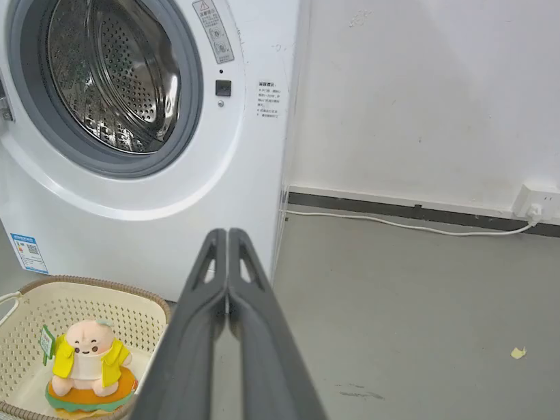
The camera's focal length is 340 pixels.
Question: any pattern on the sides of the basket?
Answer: rows of small holes

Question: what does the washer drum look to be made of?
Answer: It looks like shiny metal, probably stainless steel.

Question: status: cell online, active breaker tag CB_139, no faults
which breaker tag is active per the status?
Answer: CB_139

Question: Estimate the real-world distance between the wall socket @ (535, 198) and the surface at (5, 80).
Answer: 130.1 cm

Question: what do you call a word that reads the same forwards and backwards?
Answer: It's called a palindrome.

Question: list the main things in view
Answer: washing machine, basket, plush-like toy, wall socket, white cable, gripper fingers

